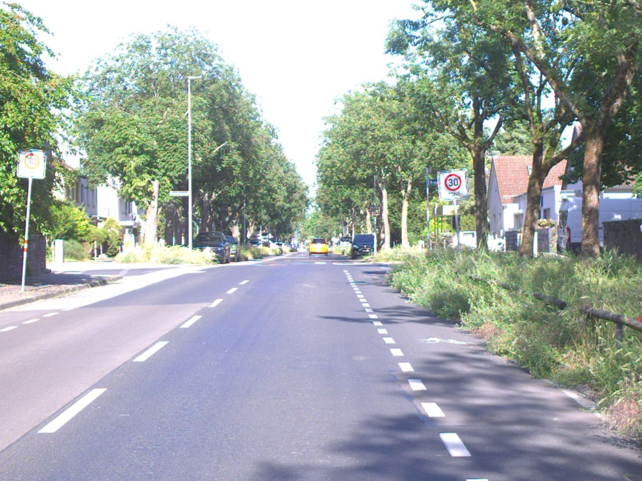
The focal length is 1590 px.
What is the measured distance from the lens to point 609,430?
11842mm

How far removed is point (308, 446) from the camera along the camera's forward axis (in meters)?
10.5

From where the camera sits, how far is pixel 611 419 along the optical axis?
1216cm

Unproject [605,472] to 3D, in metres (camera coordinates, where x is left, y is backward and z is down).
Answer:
(-1.74, -9.71, 1.41)

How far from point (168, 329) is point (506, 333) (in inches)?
211

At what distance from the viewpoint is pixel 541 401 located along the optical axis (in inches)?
540

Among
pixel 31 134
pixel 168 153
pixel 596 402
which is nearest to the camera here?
pixel 596 402

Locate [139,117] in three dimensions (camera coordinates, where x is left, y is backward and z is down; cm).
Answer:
(840, -7375, -567)

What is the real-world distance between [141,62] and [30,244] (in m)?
34.3

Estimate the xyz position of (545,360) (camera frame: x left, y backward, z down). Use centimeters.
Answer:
(-231, -1645, 123)

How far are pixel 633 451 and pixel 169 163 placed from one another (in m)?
64.5

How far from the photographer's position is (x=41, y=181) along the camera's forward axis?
40.4 m

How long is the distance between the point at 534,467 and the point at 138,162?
64.0 m

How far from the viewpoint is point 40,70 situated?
125ft

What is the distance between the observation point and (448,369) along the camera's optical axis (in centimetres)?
1637

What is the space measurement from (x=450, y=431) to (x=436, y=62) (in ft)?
127

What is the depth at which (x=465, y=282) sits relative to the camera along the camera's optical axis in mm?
29565

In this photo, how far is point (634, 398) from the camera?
11.9m

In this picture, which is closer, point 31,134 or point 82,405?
point 82,405

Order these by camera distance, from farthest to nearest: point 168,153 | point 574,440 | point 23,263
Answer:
point 168,153
point 23,263
point 574,440

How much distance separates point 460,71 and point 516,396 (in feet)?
95.0

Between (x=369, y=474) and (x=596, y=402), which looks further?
(x=596, y=402)

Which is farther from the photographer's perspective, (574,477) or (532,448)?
(532,448)
